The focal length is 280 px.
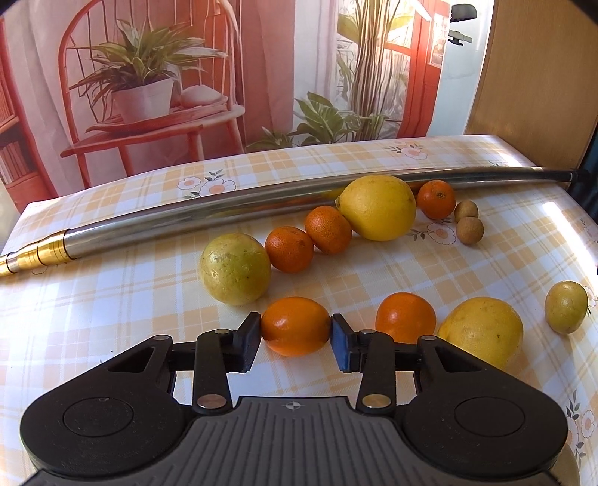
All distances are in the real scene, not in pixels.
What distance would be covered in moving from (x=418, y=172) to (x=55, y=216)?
43.8 cm

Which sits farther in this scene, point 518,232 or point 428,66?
point 428,66

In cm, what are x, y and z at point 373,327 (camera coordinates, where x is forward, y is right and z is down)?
(17.8, 5.4, 5.0)

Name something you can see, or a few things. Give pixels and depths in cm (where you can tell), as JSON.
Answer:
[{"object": "yellow-green citrus", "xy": [234, 274], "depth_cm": 16.7}, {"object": "small yellow-green lemon", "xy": [566, 307]}, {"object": "big yellow citrus", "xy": [482, 331], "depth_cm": 12.1}, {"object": "tangerine", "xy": [436, 199], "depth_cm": 23.4}, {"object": "large lemon", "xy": [378, 208], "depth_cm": 19.9}, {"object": "orange", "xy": [295, 324], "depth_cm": 13.7}]

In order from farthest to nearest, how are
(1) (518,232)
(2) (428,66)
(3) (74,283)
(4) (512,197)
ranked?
(2) (428,66), (4) (512,197), (1) (518,232), (3) (74,283)

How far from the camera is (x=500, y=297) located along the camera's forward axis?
0.627ft

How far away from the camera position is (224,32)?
41.5cm

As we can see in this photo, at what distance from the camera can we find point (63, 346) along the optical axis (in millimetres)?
154

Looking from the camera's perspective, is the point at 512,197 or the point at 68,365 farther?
the point at 512,197

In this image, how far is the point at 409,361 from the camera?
0.297 ft

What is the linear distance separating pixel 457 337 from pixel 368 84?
0.621 m

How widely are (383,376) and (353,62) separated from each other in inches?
25.41

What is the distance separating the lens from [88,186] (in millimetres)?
571

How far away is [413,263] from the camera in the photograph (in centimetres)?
21.7

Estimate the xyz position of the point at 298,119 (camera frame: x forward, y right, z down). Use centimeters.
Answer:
(60.8, 1.2, -31.5)

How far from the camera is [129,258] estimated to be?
0.215 m

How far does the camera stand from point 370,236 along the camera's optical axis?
0.705 feet

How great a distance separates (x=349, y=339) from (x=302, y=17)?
60.0cm
